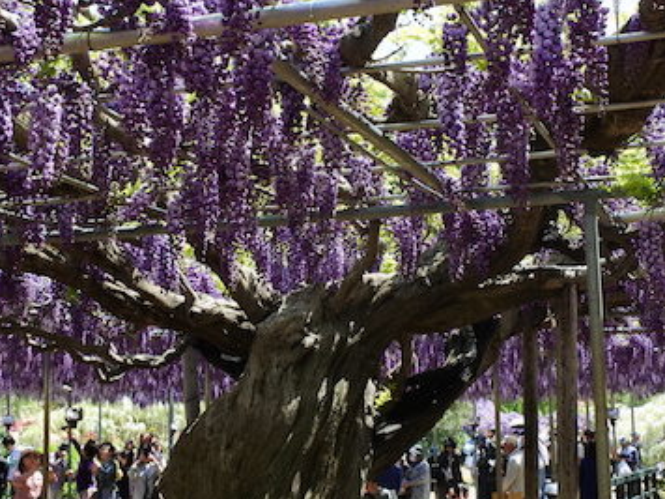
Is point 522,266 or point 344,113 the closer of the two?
point 344,113

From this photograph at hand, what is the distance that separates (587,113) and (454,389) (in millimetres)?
4624

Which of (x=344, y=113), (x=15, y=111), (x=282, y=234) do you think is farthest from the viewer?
(x=282, y=234)

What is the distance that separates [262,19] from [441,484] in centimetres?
1227

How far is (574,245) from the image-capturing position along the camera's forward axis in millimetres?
10887

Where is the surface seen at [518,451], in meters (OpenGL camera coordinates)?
(2.09, -2.27, -15.82)

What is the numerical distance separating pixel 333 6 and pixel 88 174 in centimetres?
418

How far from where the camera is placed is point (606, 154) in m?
8.15

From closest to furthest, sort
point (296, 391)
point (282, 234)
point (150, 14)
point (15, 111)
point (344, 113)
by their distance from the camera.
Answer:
point (150, 14) < point (344, 113) < point (15, 111) < point (296, 391) < point (282, 234)

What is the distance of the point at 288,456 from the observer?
9.69m

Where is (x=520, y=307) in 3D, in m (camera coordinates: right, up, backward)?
(1.56, -0.48, -11.60)

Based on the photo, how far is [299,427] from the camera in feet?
32.2

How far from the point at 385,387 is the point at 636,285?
2.69 meters

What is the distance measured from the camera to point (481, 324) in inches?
492

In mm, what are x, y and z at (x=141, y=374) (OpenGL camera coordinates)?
(-3281, -2142, -23984)

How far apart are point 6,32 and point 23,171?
320cm

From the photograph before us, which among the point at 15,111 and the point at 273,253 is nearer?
the point at 15,111

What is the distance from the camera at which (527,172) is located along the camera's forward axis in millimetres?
7975

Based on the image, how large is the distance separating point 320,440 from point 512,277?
1.85m

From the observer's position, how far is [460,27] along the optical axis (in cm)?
612

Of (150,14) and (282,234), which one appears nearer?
(150,14)

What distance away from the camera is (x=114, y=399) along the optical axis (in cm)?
2779

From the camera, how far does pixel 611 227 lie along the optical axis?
10469 millimetres
